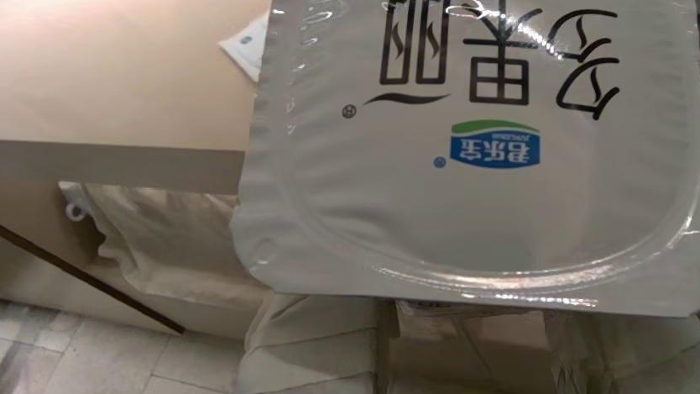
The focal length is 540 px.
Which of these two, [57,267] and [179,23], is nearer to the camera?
[179,23]

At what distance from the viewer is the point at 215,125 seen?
1.723 ft

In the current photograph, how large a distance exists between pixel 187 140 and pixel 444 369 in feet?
2.521

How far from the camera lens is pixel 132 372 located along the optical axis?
157.9 cm

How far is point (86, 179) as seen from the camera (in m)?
0.664

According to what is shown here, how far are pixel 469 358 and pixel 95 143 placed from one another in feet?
2.262

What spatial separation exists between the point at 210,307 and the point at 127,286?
0.819 feet

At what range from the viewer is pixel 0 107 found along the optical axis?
0.677m

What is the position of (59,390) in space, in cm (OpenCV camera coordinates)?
(-80.7, 53.7, 164.7)

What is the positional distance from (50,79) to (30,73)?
0.045m

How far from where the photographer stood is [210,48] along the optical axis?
59.8 cm

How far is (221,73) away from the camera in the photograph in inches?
22.29

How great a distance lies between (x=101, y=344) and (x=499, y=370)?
1.194 metres

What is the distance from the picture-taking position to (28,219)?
109.0cm

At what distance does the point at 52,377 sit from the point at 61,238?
731mm

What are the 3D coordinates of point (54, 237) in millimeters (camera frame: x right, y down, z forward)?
(-572, 77, 1138)

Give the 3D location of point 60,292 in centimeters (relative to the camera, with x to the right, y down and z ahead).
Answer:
(-71.1, 23.4, 144.4)

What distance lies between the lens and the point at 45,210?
43.92 inches

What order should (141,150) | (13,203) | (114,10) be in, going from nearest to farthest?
1. (141,150)
2. (114,10)
3. (13,203)

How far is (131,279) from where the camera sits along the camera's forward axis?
115.6 cm

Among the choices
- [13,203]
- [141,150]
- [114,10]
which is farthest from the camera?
[13,203]

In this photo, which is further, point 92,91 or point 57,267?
point 57,267
